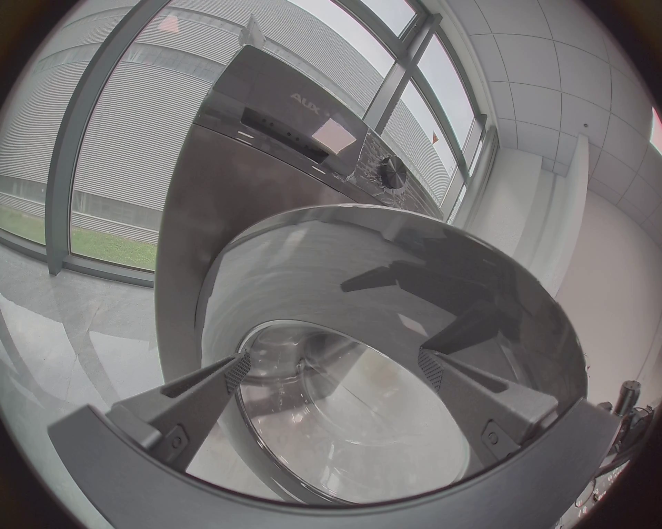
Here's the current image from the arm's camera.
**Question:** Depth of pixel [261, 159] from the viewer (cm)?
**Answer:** Close to 18.7 cm.

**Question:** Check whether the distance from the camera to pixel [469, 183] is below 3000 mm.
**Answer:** Yep

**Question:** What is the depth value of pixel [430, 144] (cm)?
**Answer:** It's about 132.3 cm away.

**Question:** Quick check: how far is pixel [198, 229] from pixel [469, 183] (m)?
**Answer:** Around 2.759 m.

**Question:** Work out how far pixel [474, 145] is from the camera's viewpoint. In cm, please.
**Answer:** 163.9 cm.

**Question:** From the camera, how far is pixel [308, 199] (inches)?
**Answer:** Somewhere near 9.6 in.

